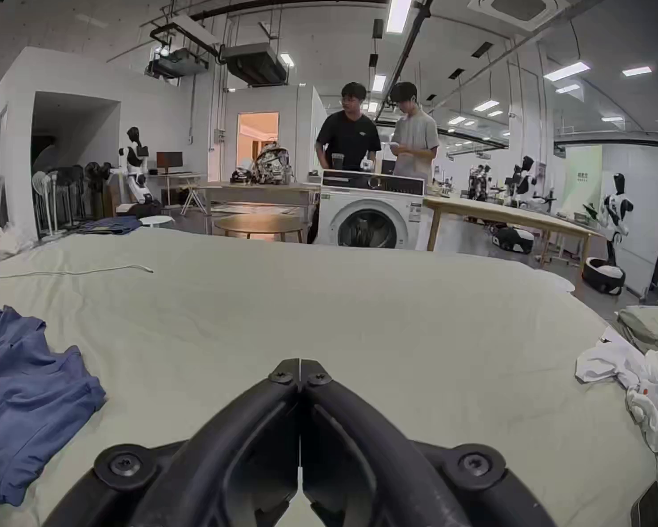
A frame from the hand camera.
Query: Please compute the straight-line distance between the surface at <248, 330> and the surface at <483, 420>.
Result: I get 38.7 cm.
Query: So how far away from us is the surface at <437, 406> in this picture?
Result: 28.5 cm from the camera.
Query: Which of these is closer to the viewer: the surface at <454, 54> or the surface at <193, 283>?
Result: The surface at <193, 283>, I think.
Query: How much further from the camera does the surface at <248, 330> appear to be than the surface at <483, 420>?
Result: Approximately 15.1 cm.
Query: How far back from the lens is the surface at <401, 247>?
Result: The depth is 146.4 cm.
Query: From the camera, how far is the surface at <315, 190>?
Result: Somewhere near 143.5 cm.
Query: What is the true 3D distance from the surface at <315, 190> to the surface at <437, 406>?
Result: Just about 132.3 cm.
